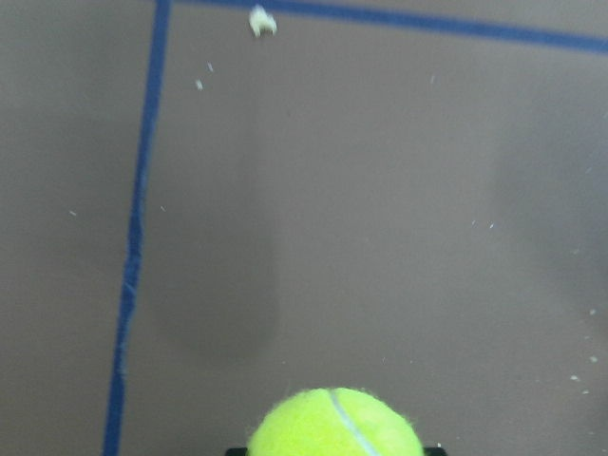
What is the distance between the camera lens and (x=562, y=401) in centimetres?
27.0

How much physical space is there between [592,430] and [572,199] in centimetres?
14.3

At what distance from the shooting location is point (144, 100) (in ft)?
0.898

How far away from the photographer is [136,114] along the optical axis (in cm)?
27.4

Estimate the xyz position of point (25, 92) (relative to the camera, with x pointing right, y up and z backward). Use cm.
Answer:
(-17.3, 8.6, -27.3)

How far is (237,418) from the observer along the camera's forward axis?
0.879 feet

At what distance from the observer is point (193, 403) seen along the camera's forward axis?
0.268 metres

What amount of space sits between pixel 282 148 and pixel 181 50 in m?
0.087

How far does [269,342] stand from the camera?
270 millimetres

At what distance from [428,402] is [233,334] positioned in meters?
0.126

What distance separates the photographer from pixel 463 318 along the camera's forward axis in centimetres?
27.1

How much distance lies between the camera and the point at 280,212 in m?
0.273

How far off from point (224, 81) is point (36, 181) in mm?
131

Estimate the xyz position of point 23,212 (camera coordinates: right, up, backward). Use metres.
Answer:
(-0.173, 0.011, -0.271)

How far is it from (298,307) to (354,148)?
0.341ft

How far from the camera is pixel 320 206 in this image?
0.273m

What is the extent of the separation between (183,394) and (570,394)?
0.237 m

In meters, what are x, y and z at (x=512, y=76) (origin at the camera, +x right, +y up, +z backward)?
(0.130, 0.096, -0.276)
